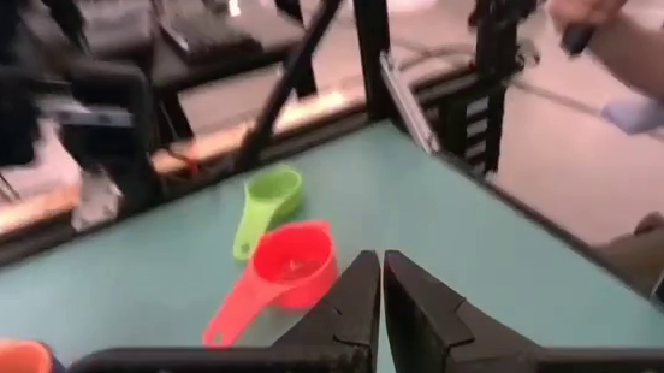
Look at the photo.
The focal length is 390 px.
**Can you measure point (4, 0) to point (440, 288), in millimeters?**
263

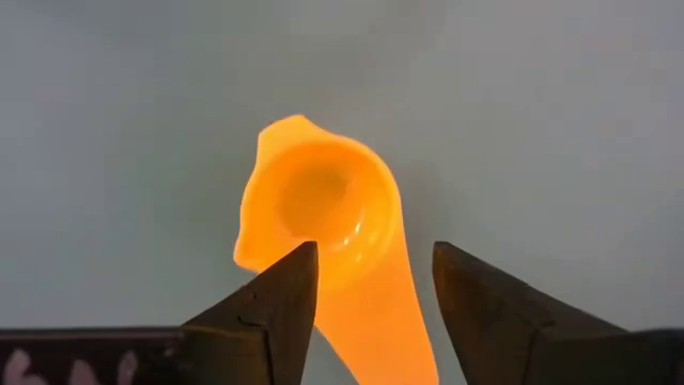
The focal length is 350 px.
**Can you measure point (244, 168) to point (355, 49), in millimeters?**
61

